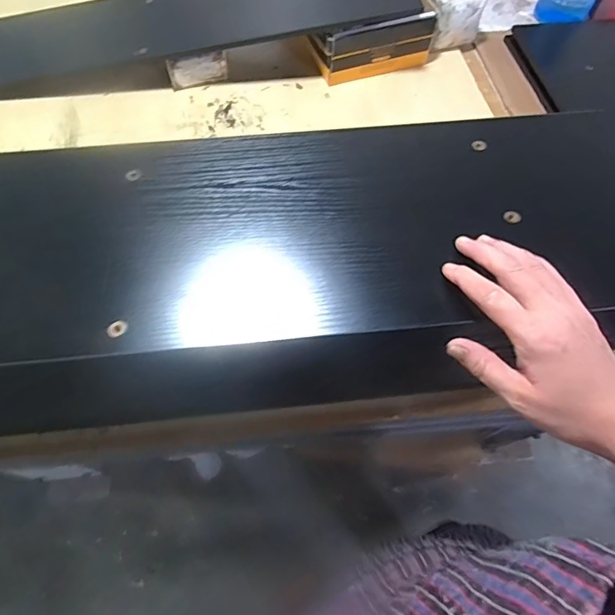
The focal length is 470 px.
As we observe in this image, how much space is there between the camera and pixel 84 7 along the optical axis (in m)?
0.81

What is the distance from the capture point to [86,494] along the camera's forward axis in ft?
4.31

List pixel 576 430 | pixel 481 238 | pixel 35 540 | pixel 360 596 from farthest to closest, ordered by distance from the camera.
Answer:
1. pixel 35 540
2. pixel 360 596
3. pixel 481 238
4. pixel 576 430

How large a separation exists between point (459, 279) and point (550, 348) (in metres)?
0.07

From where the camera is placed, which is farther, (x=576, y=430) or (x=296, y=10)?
(x=296, y=10)

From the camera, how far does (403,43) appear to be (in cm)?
80.7

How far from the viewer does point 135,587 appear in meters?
1.29

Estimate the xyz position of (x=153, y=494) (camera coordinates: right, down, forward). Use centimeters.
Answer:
(-43.7, 50.2, 138.4)

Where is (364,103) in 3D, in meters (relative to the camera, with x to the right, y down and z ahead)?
(0.104, -0.384, 0.821)

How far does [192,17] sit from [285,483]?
118.0 cm

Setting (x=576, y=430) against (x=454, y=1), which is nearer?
(x=576, y=430)

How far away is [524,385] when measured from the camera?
1.088 feet

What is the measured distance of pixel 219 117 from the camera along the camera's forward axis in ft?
2.56

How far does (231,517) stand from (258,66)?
1.18 metres

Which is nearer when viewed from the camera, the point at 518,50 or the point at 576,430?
the point at 576,430

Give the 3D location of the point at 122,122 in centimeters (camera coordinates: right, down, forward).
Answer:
(-33.0, -33.5, 77.0)

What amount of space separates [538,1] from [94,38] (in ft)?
3.21

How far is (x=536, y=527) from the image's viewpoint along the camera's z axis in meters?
1.22

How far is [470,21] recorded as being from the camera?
848mm

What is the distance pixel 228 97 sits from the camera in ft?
2.63

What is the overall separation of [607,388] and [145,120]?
76.1 centimetres

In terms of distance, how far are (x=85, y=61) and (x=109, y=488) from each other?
43.31 inches

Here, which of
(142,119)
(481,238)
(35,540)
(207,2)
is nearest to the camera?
(481,238)
